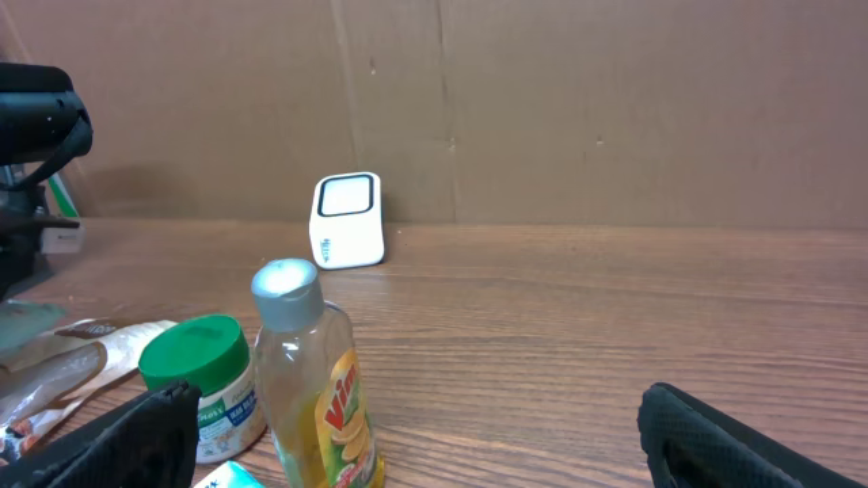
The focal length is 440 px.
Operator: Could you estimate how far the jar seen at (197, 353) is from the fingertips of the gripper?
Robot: Around 252 mm.
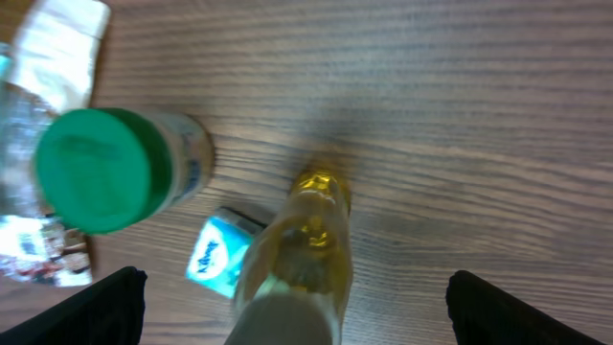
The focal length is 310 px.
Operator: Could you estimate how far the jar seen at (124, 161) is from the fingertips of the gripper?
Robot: Around 116 mm.
